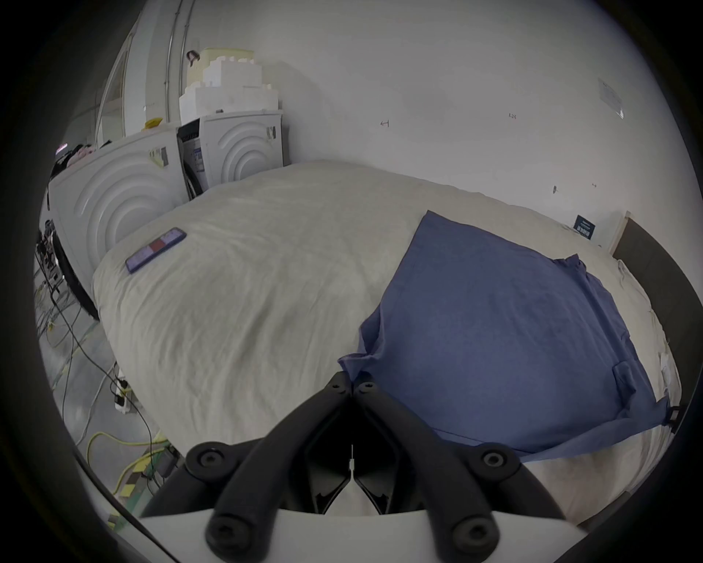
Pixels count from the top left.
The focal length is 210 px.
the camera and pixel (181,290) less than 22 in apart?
Yep
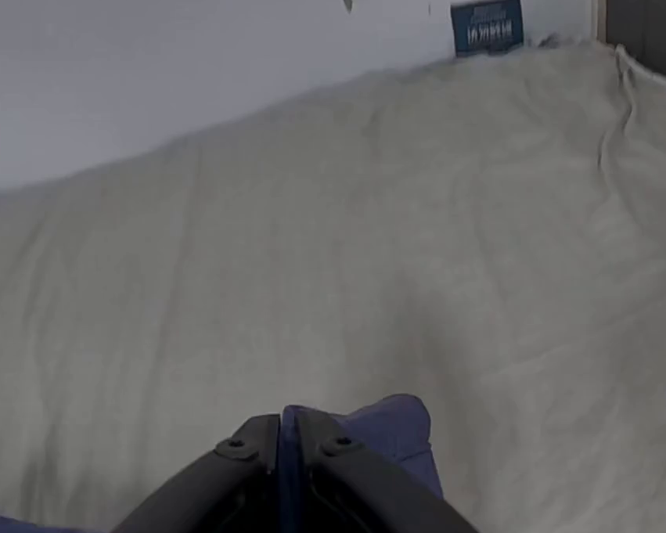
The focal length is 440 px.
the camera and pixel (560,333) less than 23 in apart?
Yep
